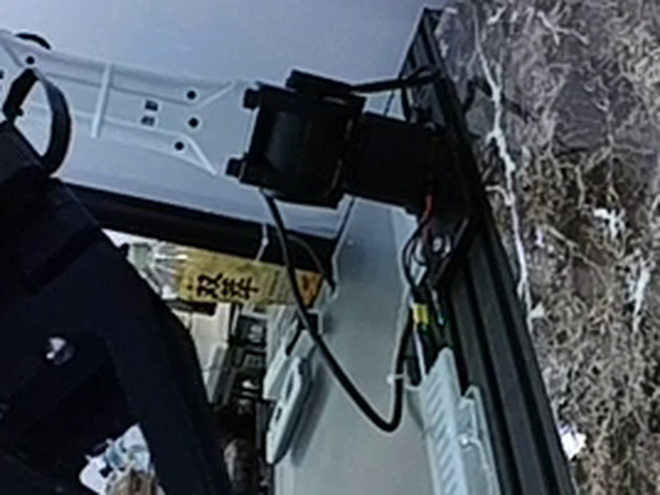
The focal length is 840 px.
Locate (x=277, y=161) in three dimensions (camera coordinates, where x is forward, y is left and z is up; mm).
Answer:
(554, 35, 57)

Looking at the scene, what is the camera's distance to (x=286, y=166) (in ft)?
1.82

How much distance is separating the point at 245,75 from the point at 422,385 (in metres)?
0.38

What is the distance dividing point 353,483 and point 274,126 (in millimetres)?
294

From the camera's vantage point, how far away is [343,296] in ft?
2.72

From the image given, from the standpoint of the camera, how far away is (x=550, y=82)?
462 mm

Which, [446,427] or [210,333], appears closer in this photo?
[446,427]

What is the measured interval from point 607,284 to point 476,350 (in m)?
0.14

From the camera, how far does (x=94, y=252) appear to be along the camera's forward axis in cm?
18.6

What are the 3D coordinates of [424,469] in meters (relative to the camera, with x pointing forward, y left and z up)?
(0.518, -0.060, -0.140)

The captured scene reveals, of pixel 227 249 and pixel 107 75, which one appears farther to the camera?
pixel 227 249

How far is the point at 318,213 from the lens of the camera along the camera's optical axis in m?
0.91

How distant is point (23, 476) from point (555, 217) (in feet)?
1.05

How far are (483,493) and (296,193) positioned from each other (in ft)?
0.78

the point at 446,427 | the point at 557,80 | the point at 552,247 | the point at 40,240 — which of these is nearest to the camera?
the point at 40,240

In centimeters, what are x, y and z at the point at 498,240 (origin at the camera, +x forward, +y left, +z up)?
(49.0, -9.9, 0.5)

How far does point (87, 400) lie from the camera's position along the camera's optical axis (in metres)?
0.20

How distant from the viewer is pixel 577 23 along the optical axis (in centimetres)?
44.1

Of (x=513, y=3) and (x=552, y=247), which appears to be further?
(x=513, y=3)

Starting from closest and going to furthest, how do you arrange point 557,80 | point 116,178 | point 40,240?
point 40,240, point 557,80, point 116,178

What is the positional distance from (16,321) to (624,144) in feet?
0.94

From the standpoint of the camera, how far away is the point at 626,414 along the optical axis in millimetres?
321

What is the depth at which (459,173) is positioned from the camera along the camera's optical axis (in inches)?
22.26
